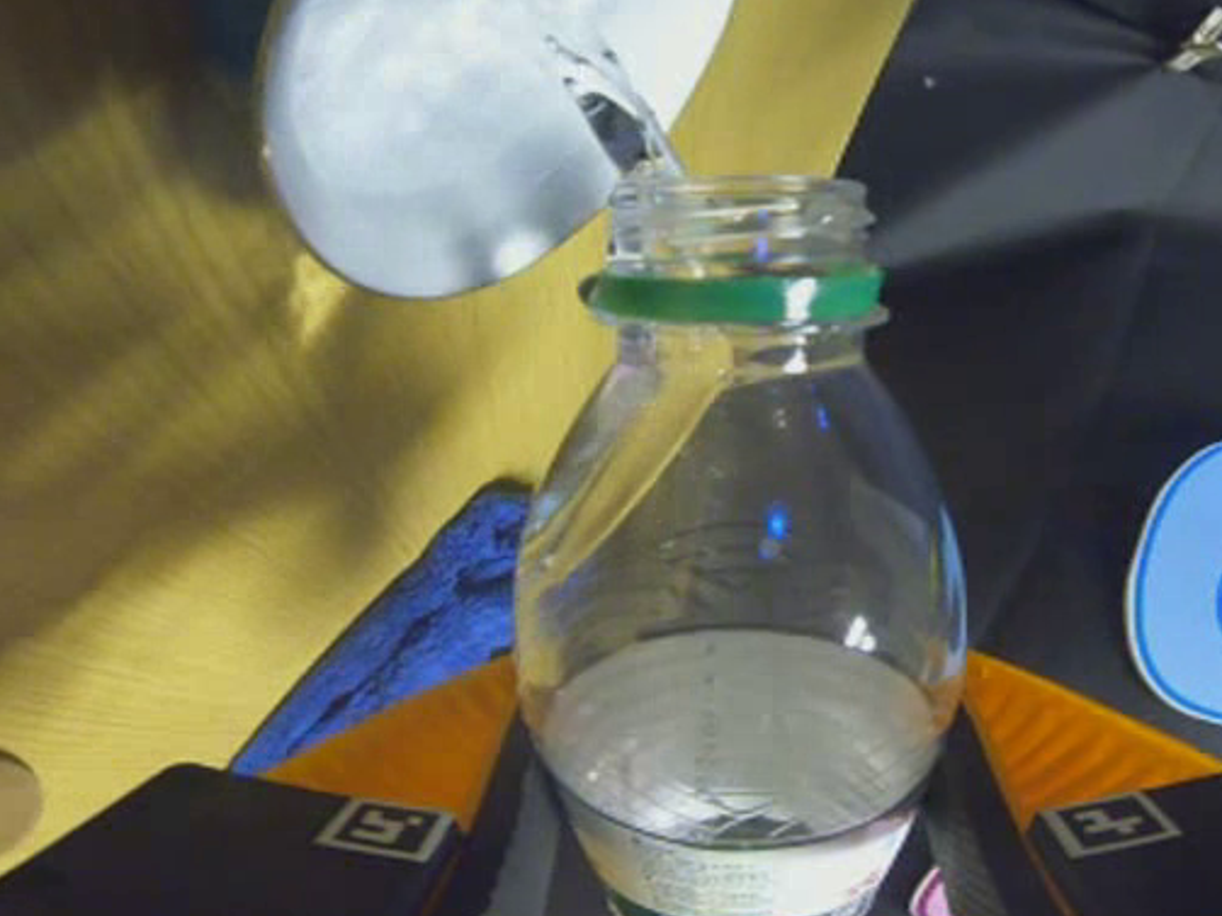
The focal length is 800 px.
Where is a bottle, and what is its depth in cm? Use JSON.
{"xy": [739, 555], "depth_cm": 9.2}
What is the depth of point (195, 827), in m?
0.065
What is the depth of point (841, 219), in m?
0.091
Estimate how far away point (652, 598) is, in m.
0.094
